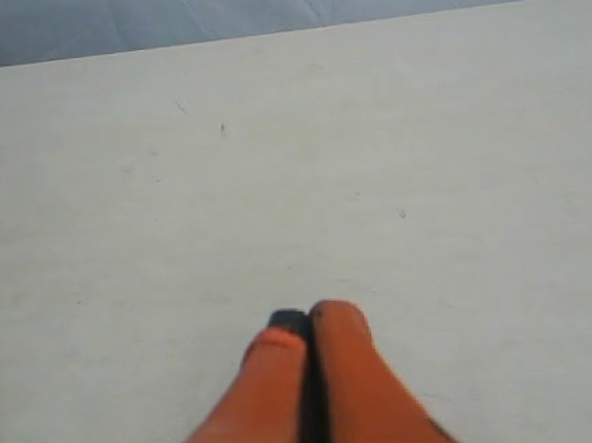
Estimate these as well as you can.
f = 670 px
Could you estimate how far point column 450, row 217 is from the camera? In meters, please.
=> about 0.377 meters
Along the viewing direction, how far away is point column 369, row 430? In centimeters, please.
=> about 8.0 centimeters
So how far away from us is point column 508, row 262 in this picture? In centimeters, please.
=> about 34.5 centimeters
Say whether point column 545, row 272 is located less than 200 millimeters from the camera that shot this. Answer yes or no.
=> no
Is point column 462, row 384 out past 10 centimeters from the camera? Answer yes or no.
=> yes
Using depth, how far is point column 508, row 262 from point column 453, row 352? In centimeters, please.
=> about 6.7 centimeters
